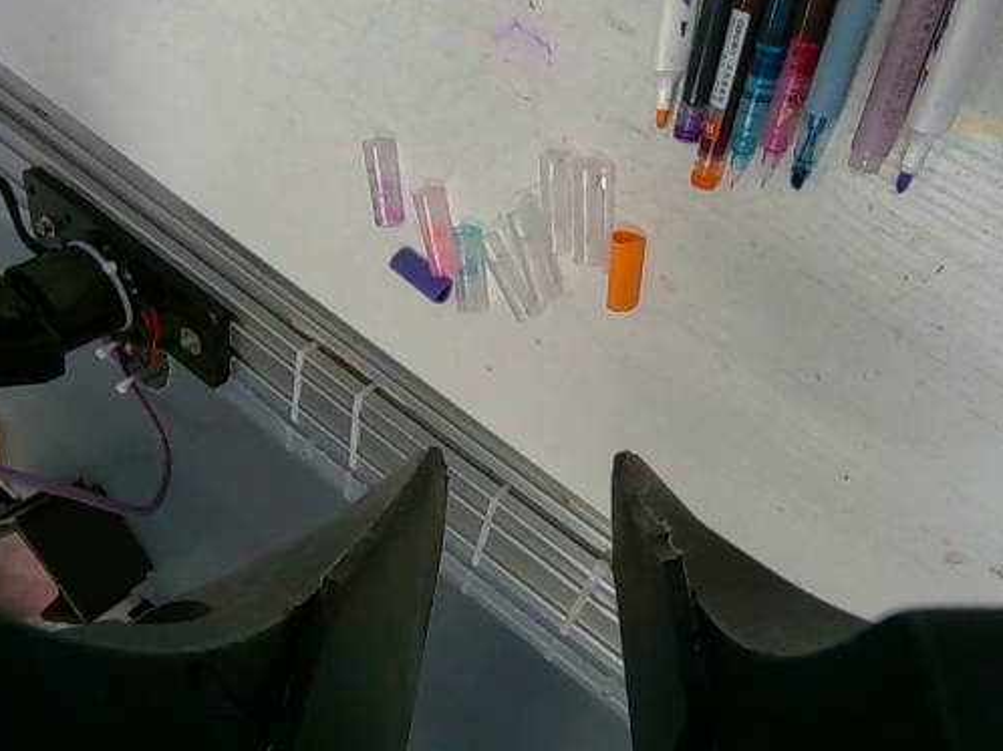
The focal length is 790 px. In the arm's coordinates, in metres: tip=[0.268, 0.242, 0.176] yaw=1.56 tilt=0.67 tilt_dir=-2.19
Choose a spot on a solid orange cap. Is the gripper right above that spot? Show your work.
Solid orange cap: at (629, 242)
Where the gripper would land: (803, 230)
Error right in the picture ≈ -0.063 m
Error up in the picture ≈ -0.016 m
Picture right, in the arm's axes = (cos(yaw), sin(yaw)) = (cos(1.56), sin(1.56)) = (0.011, 1.000)
Picture up, in the arm's axes = (-sin(yaw), cos(yaw)) = (-1.000, 0.011)
Move = error right × picture right + error up × picture up = -0.063 × (0.011, 1.000) + (-0.016) × (-1.000, 0.011) = (0.015, -0.063) m
New position = tip + move = (0.268, 0.242) + (0.015, -0.063) = (0.283, 0.179) m
Distance to move = √(0.015² + (-0.063)²) = 0.065 m
Lined up (within 0.02 m)? 0.065 ≥ 0.02, so no
